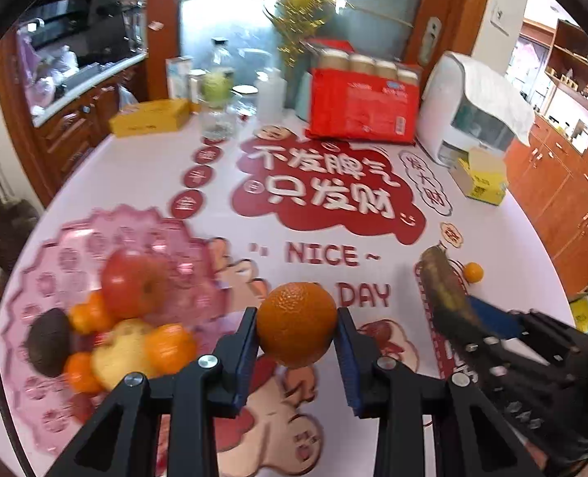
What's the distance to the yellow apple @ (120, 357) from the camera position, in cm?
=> approximately 14.4 centimetres
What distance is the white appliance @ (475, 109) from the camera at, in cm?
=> approximately 41.0 centimetres
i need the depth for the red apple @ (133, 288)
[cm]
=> approximately 18.0 centimetres
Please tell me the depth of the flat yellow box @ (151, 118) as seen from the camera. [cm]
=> approximately 45.1 centimetres
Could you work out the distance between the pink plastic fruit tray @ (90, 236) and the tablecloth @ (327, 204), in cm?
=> approximately 33.4 centimetres
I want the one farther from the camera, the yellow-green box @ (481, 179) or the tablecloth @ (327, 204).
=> the yellow-green box
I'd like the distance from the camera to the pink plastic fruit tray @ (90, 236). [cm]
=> approximately 22.4 centimetres
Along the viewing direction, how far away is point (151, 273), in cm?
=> approximately 20.0 centimetres
